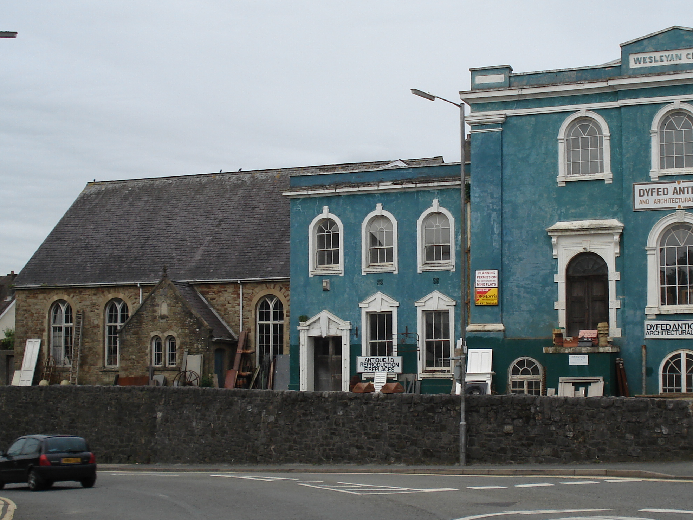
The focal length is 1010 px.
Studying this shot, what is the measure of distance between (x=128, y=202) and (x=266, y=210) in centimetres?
804

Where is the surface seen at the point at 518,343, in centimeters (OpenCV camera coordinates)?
(521, 252, 3012)

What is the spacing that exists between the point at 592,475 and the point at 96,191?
114 feet

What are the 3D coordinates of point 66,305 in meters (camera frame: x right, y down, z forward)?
(-12.31, 2.02, 45.01)

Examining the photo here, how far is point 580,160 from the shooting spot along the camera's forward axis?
30303 millimetres

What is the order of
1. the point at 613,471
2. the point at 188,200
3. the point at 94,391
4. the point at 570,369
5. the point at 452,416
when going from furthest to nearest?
the point at 188,200 → the point at 94,391 → the point at 570,369 → the point at 452,416 → the point at 613,471

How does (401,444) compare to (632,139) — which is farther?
(632,139)

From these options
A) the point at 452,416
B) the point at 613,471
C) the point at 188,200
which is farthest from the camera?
the point at 188,200

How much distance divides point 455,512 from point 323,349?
2098cm

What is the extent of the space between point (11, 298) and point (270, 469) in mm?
56091

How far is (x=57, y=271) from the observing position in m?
45.7

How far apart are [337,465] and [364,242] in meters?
10.7

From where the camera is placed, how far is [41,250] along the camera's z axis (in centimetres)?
4722

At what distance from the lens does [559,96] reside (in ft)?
100

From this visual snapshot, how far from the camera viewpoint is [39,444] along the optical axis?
78.7ft

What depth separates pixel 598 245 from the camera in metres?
29.6

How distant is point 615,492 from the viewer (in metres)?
16.2

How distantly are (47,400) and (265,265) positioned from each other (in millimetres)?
9814

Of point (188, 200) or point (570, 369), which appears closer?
point (570, 369)

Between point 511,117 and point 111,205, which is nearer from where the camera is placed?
point 511,117

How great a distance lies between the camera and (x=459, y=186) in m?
33.5

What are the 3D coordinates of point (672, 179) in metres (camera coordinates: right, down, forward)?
(9.52, -2.34, 28.96)

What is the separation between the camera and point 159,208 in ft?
153
